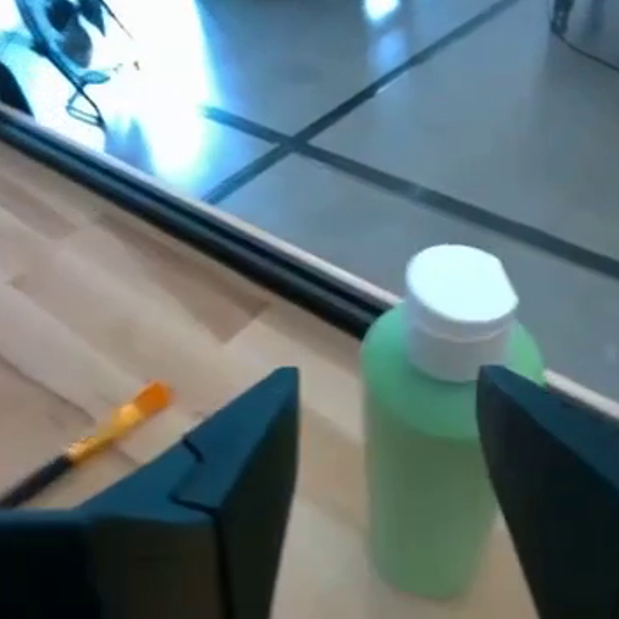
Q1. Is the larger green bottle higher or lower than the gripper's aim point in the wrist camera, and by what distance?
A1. Up 2 mm.

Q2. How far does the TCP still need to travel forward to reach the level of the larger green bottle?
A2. 26 mm.

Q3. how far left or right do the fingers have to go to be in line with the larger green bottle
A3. Right 13 mm.

